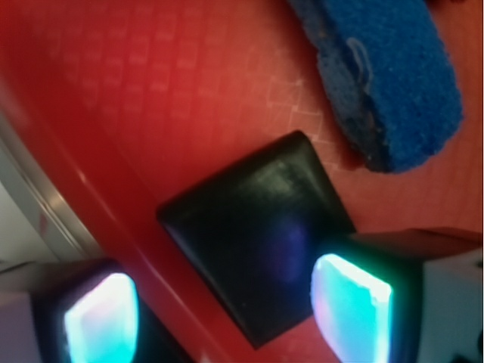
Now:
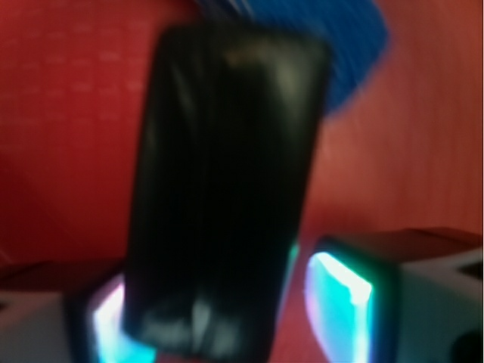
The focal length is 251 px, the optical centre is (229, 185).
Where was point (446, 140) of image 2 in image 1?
out of view
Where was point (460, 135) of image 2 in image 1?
out of view
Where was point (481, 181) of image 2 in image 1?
out of view
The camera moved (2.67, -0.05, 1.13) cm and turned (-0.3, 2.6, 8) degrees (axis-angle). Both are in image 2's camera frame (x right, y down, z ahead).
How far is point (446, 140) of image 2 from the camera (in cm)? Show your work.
In image 1: out of view, so can't triangulate
Depth by eye ≈ 7.3 cm
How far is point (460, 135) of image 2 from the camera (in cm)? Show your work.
In image 1: out of view, so can't triangulate
Depth by eye ≈ 7.3 cm
